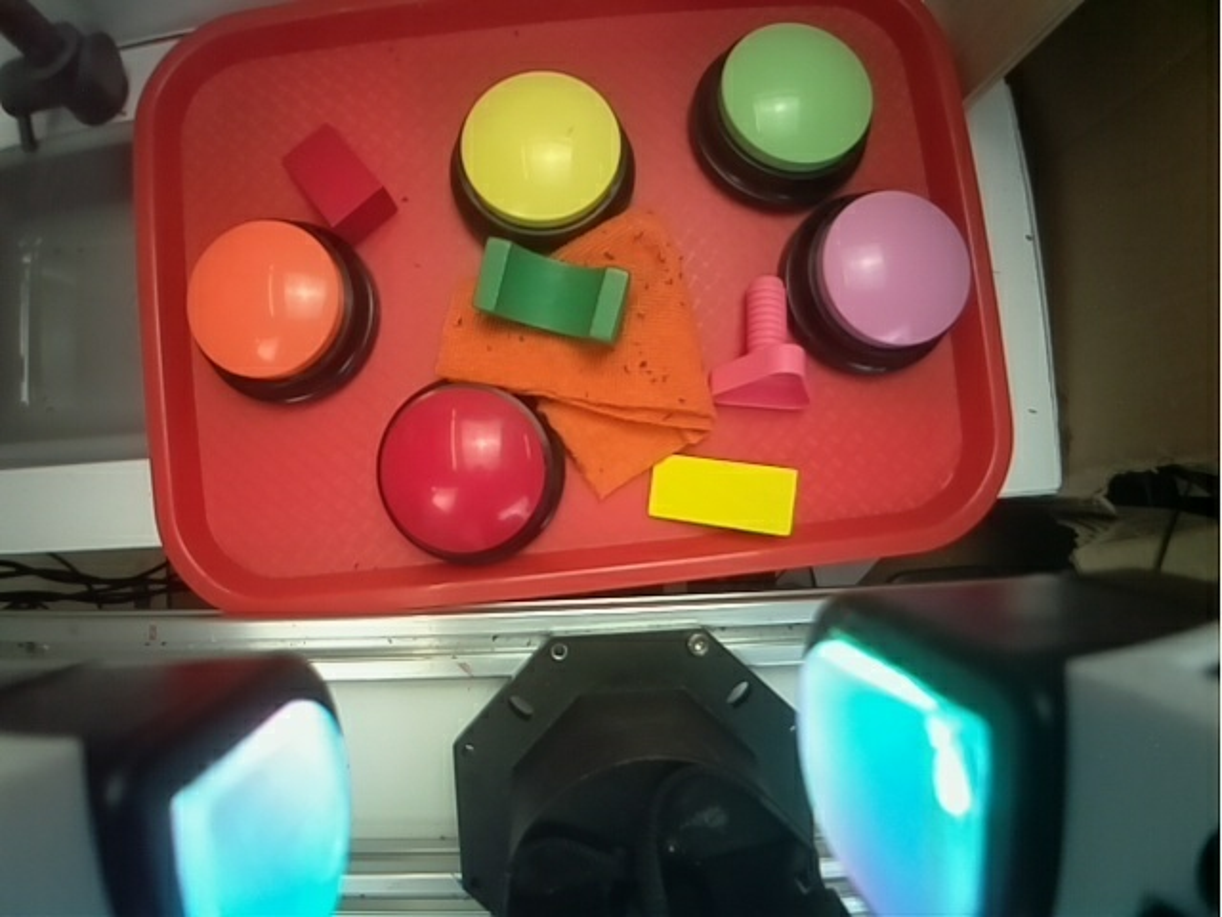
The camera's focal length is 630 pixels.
In a copy of this image mirrored top-to-bottom, is the green button seen at (795, 100) to the left or right of the red button seen at (466, 465)? Answer: Right
If this shot were displayed unmirrored, unlike a selfie preview, is the red button seen at (466, 465) on the right or left of the green button seen at (795, 100)? Answer: Left
To group a napkin with the red tray seen at (212, 554), which side of the photo, left or right, should it be placed on? Answer: Left
